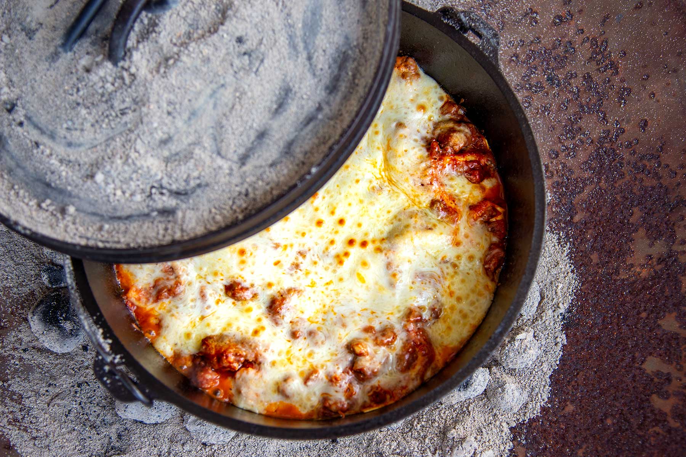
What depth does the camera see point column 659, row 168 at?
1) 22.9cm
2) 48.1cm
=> 2
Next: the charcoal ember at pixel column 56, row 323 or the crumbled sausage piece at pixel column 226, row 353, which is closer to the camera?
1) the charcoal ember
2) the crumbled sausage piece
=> 2
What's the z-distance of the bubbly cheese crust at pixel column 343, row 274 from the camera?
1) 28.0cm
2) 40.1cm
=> 2
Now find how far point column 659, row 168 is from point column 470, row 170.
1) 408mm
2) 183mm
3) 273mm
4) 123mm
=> 2
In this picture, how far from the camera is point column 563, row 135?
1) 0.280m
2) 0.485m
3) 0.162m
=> 2
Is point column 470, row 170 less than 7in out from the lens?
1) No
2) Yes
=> 1
